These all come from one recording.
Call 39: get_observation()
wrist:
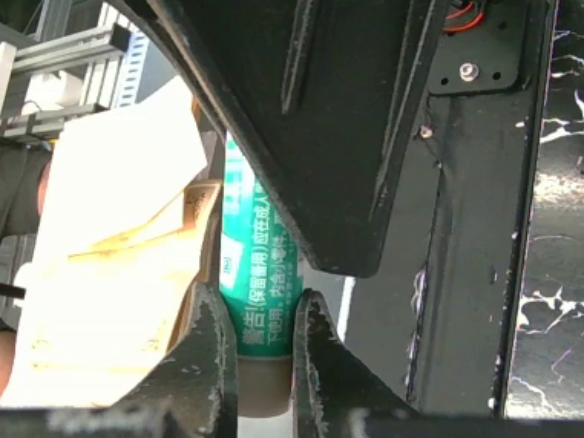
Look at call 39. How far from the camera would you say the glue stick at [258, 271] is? 12.9 cm
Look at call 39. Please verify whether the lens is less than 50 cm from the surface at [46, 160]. Nope
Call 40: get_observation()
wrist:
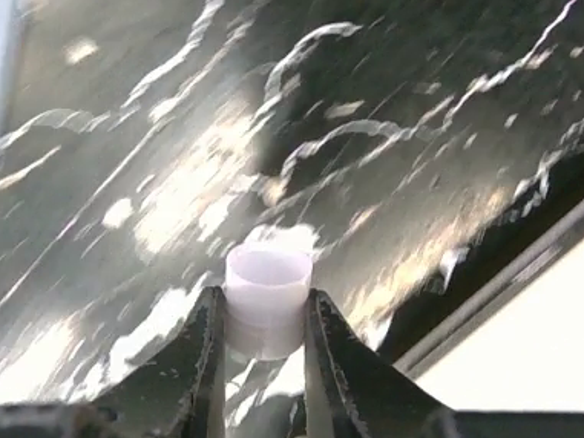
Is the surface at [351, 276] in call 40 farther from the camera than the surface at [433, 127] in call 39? Nope
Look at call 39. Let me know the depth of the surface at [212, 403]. 7.9 cm
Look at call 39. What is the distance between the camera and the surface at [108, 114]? 67.0 cm
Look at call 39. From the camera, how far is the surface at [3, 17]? 236.4 cm
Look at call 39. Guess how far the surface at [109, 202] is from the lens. 62.8 cm
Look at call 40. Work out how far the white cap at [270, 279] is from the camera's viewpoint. 13.0 cm
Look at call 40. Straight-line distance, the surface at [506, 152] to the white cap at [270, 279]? 8.1 cm
